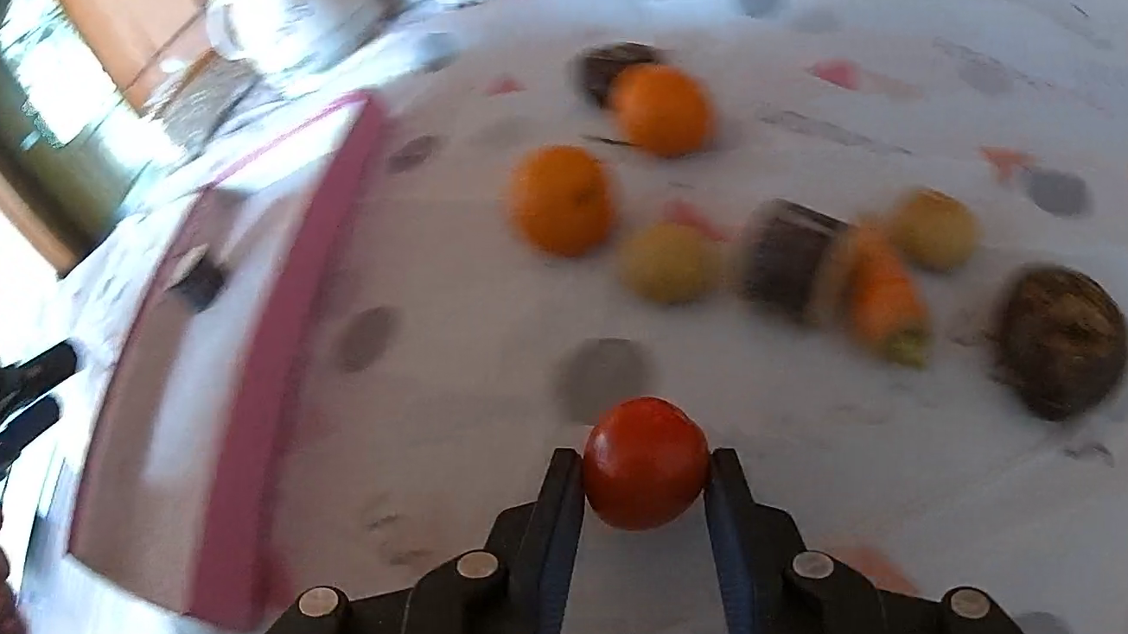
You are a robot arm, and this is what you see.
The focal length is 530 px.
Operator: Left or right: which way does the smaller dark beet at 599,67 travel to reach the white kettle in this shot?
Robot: left
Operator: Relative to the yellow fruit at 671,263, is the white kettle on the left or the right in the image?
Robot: left
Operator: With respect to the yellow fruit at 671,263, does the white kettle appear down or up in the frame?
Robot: up
